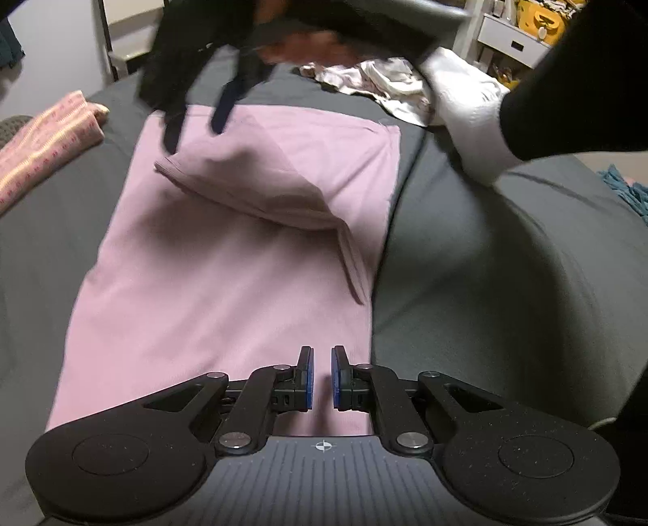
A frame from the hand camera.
### distance from camera to the grey bed @ (506, 263)? Use cm.
26.2 cm.

### Is the pink garment @ (227, 259) more than 10 cm from where the picture was taken?
Yes.

### Depth-wise, which is further back, the spot at (111, 259) or the spot at (349, 114)?
The spot at (349, 114).

### Let me know the depth of the spot at (284, 422). Use cm.
16.4 cm.

### The pink garment @ (227, 259) and the spot at (295, 179): distance? Use cm.
11.1 cm.

